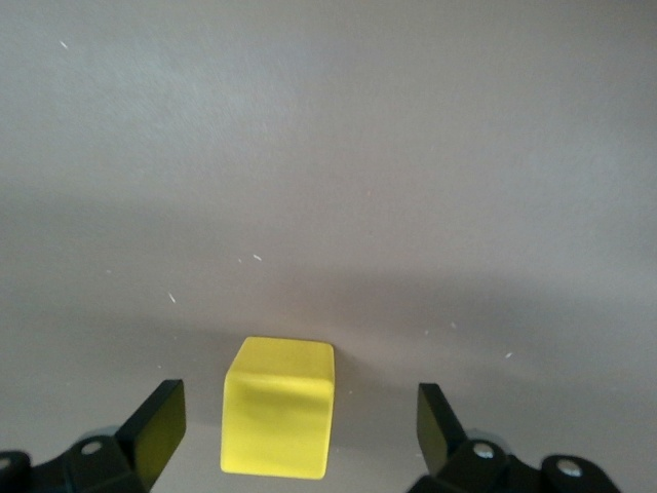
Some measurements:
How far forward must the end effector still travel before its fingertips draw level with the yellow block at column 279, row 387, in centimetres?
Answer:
1.7 cm
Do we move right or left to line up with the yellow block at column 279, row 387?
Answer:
left
